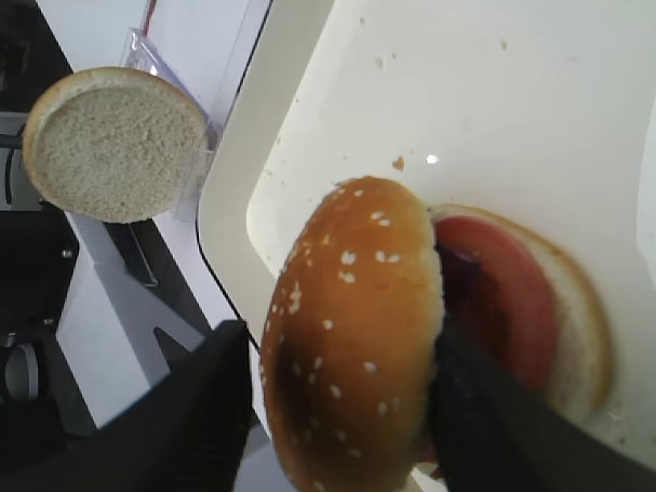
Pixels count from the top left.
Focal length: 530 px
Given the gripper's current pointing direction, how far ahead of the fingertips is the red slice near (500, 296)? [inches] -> Approx. 1.1in.
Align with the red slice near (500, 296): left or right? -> Going by the photo, right.
